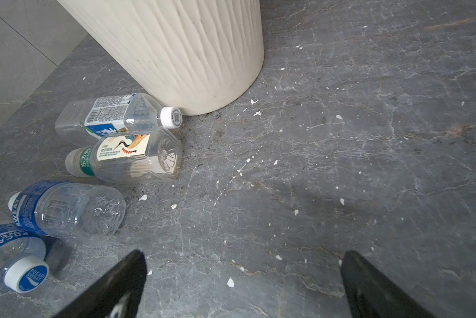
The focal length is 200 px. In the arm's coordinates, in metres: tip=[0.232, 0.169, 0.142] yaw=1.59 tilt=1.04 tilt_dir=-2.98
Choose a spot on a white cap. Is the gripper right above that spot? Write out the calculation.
White cap: pixel (26, 274)
Going straight down, the gripper lands at: (273, 268)
Offset right in the image ≈ -0.273 m
Offset up in the image ≈ -0.003 m
Image right, in the arm's axes = (cos(yaw), sin(yaw)) = (cos(1.59), sin(1.59)) = (-0.019, 1.000)
Image up, in the arm's axes = (-sin(yaw), cos(yaw)) = (-1.000, -0.019)
Move = offset right × image right + offset up × image up = -0.273 × (-0.019, 1.000) + (-0.003) × (-1.000, -0.019) = (0.008, -0.273) m
New position = tip + move = (0.232, 0.169) + (0.008, -0.273) = (0.240, -0.104) m
Length of the move = √(0.008² + (-0.273)²) = 0.273 m
Lined up (within 0.02 m)? 0.273 ≥ 0.02, so no
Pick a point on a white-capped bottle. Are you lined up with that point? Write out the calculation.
White-capped bottle: pixel (90, 119)
Going straight down, the gripper lands at: (273, 268)
Offset right in the image ≈ -0.241 m
Offset up in the image ≈ 0.176 m
Image right, in the arm's axes = (cos(yaw), sin(yaw)) = (cos(1.59), sin(1.59)) = (-0.019, 1.000)
Image up, in the arm's axes = (-sin(yaw), cos(yaw)) = (-1.000, -0.019)
Move = offset right × image right + offset up × image up = -0.241 × (-0.019, 1.000) + 0.176 × (-1.000, -0.019) = (-0.171, -0.244) m
New position = tip + move = (0.232, 0.169) + (-0.171, -0.244) = (0.061, -0.075) m
Length of the move = √((-0.171)² + (-0.244)²) = 0.298 m
Lined up (within 0.02 m)? 0.298 ≥ 0.02, so no
